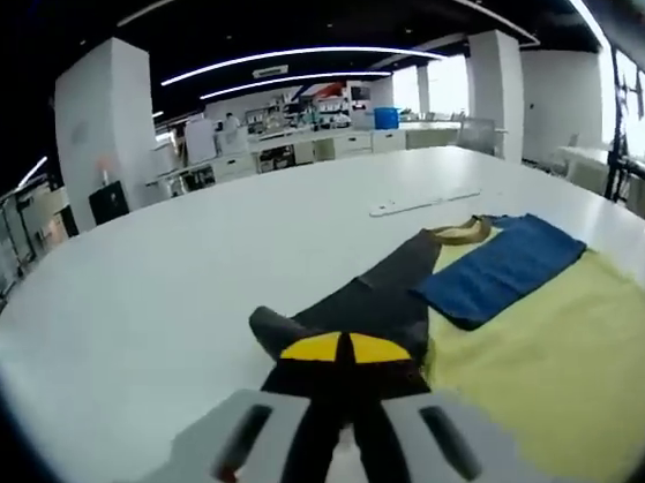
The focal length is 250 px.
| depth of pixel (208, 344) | 23.0 cm |
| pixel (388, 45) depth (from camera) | 414.0 cm |
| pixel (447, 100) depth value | 471.8 cm |
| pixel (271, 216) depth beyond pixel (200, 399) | 35.7 cm |
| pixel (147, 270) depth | 39.1 cm |
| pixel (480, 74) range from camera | 298.3 cm |
